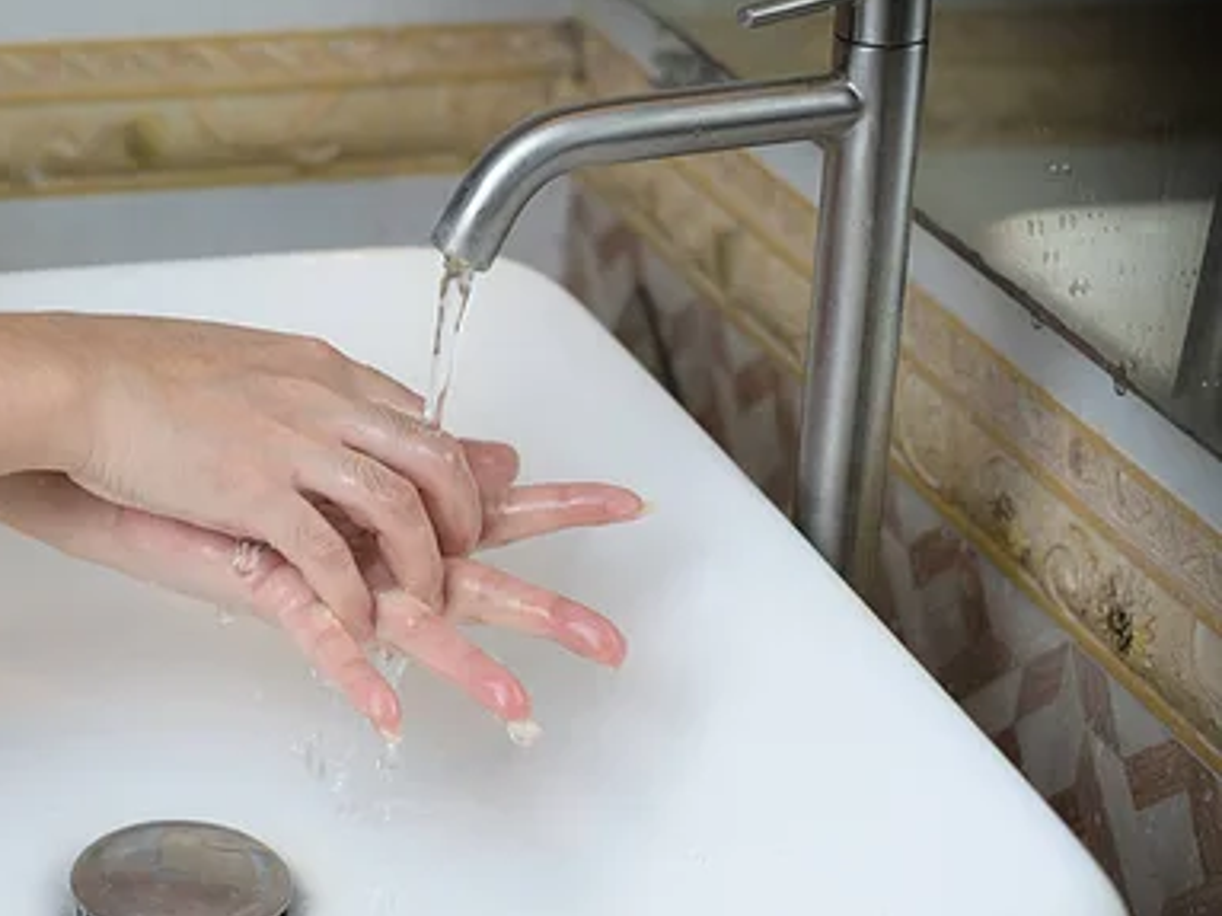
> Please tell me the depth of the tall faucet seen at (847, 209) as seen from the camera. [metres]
About 1.343 metres.
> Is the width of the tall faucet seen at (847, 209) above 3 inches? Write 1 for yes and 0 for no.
1
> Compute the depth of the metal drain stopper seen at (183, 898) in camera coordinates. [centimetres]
About 135.3 centimetres.
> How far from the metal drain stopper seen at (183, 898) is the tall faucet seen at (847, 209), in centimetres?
About 33.4 centimetres.
